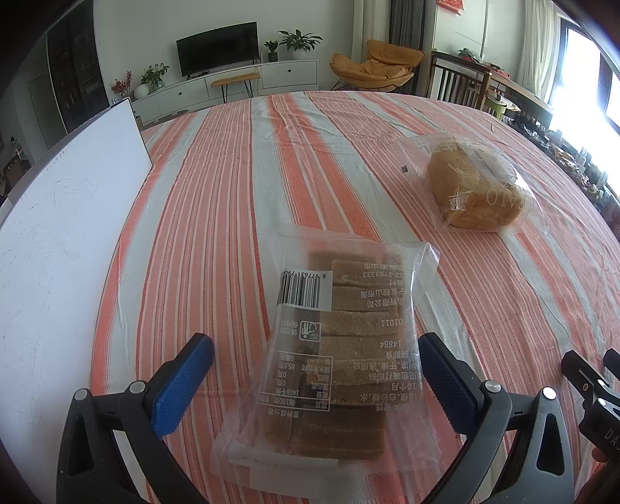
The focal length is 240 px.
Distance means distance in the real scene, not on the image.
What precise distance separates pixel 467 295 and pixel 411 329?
2.51 inches

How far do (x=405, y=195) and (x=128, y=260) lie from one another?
0.754 feet

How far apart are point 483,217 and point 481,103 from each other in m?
1.98

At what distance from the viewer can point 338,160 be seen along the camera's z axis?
0.21 meters

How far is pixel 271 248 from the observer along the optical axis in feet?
0.49

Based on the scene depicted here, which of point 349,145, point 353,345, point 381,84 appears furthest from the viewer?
point 381,84

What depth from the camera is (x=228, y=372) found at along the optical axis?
0.341ft

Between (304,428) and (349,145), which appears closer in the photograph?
(304,428)

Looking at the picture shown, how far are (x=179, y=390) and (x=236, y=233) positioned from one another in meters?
0.11

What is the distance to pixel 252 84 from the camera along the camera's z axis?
6.265 feet

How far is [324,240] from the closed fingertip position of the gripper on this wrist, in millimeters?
57

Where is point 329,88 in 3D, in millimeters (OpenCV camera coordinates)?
(188, -1995, 2132)

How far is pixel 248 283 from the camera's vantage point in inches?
5.27

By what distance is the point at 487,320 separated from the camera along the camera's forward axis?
0.12 m

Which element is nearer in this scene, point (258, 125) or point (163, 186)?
point (163, 186)

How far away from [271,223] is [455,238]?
136 mm

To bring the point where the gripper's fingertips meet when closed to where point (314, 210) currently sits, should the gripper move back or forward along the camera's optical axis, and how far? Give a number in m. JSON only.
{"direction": "forward", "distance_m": 0.040}

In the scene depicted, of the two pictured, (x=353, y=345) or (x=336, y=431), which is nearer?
(x=336, y=431)

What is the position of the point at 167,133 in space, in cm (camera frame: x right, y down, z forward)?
(-25.0, -22.8, 30.6)

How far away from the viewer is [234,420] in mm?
90

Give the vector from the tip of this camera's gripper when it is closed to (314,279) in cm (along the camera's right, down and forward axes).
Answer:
(0.1, -2.9, -2.1)

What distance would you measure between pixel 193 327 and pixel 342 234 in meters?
0.11

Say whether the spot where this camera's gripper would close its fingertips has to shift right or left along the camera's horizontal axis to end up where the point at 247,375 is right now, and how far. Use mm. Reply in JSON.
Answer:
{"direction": "left", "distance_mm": 31}

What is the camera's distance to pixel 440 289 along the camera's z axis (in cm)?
13.0

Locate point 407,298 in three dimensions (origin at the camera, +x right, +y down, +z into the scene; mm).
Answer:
(44, 15, 105)

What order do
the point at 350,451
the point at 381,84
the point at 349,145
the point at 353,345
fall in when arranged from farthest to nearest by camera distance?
the point at 381,84 > the point at 349,145 > the point at 353,345 > the point at 350,451

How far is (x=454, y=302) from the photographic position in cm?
12.5
